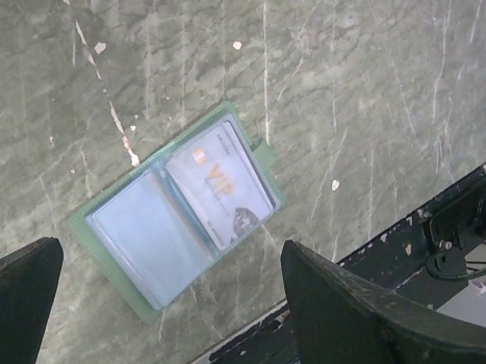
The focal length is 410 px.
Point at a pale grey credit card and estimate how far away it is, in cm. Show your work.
Location: (213, 173)
Opposite edges: (194, 139), (252, 228)
Apparent size = √((252 − 194)² + (228 − 139)²) = 106 px
Actual size ≈ 8.8 cm
Depth = focal length × actual size ÷ apparent size = 410 × 8.8 ÷ 106 = 34.0 cm
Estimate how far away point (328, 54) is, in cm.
36.8
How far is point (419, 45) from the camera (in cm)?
41.4
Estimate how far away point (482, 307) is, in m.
0.500
